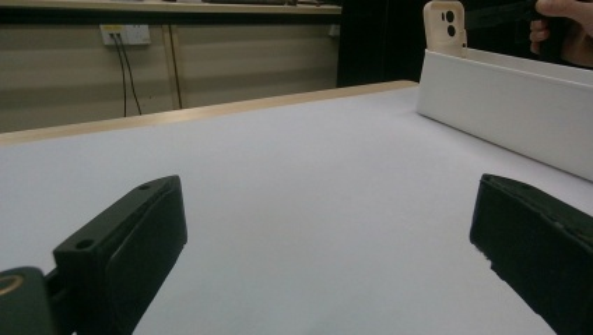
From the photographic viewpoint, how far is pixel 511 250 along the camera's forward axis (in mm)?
78

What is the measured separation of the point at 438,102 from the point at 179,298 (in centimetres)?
41.3

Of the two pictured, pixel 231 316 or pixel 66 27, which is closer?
pixel 231 316

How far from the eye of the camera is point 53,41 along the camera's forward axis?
1088 millimetres

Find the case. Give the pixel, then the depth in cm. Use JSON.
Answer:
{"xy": [444, 24], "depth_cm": 45.1}

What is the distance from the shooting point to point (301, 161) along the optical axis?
33.2cm

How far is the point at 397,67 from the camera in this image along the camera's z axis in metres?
1.422

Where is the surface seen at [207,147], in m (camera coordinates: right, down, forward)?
(-0.100, -0.023, 0.342)

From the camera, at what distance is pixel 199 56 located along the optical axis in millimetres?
1420

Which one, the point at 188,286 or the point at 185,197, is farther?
the point at 185,197

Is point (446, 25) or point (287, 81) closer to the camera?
point (446, 25)

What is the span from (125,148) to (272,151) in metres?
0.158

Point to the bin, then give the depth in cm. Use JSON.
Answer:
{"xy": [504, 105], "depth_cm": 36.6}

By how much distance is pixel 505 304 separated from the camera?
0.193 metres

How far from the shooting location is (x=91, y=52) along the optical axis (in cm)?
116.4

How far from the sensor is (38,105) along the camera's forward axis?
45.30 inches

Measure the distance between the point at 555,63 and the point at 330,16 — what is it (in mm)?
1022

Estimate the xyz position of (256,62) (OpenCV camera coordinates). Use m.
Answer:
(-0.212, -0.557, 1.596)

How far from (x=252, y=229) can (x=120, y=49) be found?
1298 mm
